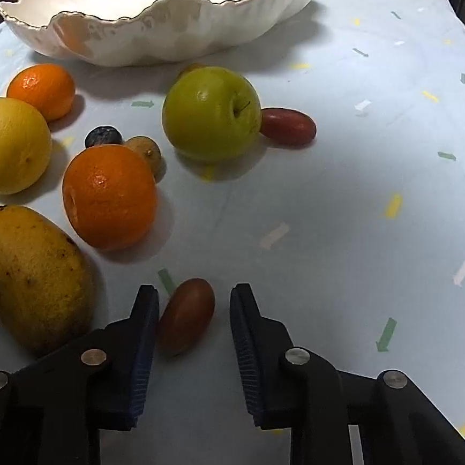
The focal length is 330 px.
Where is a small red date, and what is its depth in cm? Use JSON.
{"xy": [185, 315], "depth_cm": 11.4}
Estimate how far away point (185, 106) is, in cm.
14.1
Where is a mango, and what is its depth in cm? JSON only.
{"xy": [29, 272], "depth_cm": 11.2}
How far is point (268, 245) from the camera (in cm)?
14.0
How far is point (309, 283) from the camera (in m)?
0.128
